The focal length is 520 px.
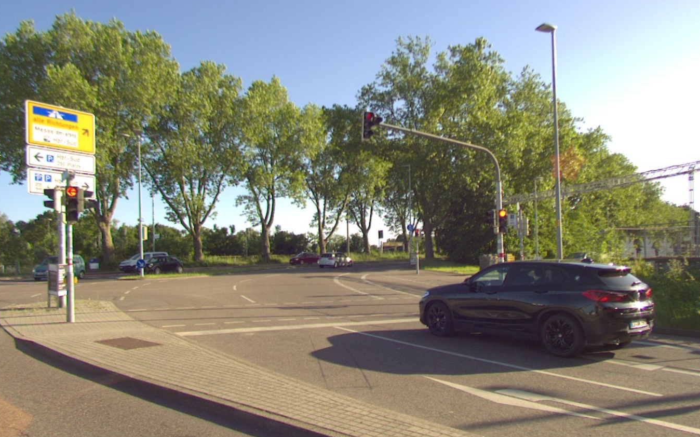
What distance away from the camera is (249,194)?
63312 mm

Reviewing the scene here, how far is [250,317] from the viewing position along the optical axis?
516 inches

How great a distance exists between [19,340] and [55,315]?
4680 mm

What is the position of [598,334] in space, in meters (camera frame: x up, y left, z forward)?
(-1.70, -3.74, 7.76)

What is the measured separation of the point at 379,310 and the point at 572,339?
803cm

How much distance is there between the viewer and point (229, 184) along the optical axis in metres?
58.1

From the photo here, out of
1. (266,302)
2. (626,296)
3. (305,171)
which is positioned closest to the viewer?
(626,296)

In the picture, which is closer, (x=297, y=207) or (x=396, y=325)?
(x=396, y=325)

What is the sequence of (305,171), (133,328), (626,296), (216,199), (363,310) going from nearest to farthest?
(626,296) < (133,328) < (363,310) < (216,199) < (305,171)

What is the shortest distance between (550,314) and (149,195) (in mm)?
56230

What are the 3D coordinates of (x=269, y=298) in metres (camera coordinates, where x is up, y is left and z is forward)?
(-2.90, 3.01, 19.15)

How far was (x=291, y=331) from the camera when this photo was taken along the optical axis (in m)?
10.7

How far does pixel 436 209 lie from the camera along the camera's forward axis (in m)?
48.3

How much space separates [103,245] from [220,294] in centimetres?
4887

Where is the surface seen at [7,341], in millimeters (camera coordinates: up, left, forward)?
(-2146, 6165, 9093)

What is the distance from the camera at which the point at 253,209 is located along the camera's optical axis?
6328 centimetres

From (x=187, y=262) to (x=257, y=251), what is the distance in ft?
52.2

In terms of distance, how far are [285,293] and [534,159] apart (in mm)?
40763

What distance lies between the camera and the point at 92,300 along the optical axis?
17532 mm

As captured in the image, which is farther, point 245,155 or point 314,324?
point 245,155

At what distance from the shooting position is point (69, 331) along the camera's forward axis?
10535mm

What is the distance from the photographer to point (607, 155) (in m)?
74.9

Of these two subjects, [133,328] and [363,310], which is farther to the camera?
[363,310]
